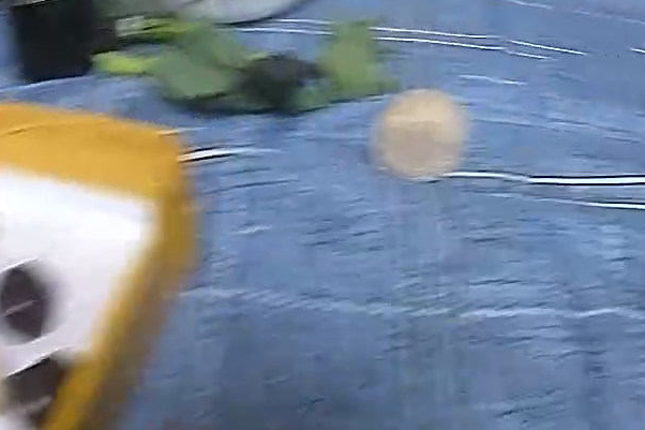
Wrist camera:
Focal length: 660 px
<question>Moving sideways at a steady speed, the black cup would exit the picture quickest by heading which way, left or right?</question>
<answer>left</answer>
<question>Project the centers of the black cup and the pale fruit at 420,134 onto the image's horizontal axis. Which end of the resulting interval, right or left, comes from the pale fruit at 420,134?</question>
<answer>right</answer>
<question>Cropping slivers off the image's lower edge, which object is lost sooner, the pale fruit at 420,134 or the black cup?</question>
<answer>the pale fruit</answer>
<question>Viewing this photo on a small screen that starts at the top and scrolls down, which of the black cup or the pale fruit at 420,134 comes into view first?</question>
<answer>the black cup</answer>
